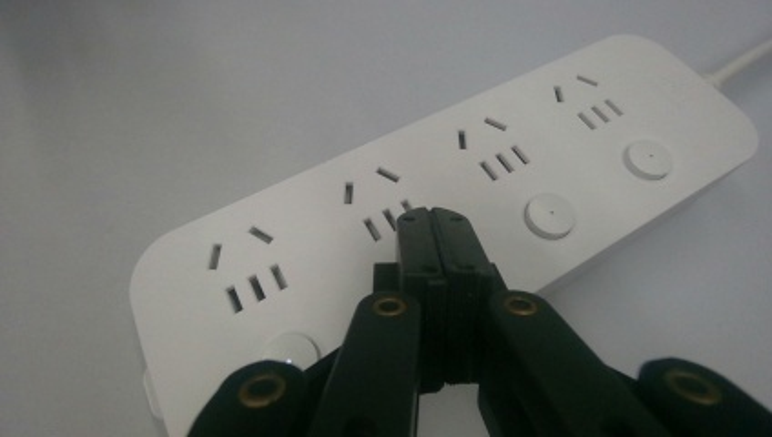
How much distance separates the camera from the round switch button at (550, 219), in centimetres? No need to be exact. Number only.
12
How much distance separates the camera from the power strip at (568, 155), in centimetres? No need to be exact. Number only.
13
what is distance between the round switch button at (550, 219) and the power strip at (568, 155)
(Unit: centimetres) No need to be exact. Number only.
3
